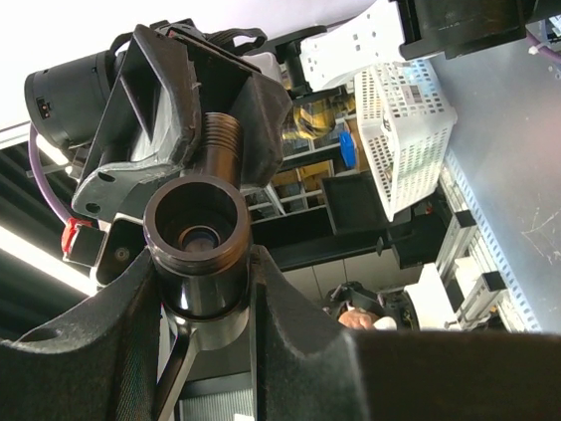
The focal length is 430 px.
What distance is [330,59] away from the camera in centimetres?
46.1

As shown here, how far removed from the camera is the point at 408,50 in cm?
35.1

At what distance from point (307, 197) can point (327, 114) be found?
137.79 inches

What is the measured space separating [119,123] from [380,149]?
88.0 cm

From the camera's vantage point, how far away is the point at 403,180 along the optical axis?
0.79 meters

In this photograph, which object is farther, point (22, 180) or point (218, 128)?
point (22, 180)

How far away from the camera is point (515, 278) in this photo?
0.65 m

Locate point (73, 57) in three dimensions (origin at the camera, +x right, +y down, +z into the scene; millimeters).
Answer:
(-341, -252, 658)

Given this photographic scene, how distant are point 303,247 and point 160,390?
4.19 m

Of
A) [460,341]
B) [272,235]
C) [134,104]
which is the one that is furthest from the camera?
[272,235]

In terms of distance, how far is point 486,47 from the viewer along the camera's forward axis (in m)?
0.32

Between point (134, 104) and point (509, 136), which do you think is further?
point (509, 136)

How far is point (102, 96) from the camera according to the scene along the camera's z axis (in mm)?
257

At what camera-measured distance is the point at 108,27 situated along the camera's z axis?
0.62m

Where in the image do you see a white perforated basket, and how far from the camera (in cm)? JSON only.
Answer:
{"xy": [401, 130], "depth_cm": 67.4}

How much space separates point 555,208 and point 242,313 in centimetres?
48.4

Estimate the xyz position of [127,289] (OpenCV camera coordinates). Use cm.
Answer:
(-3.6, 1.8, 9.7)

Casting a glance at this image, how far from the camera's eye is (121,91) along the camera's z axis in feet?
0.59
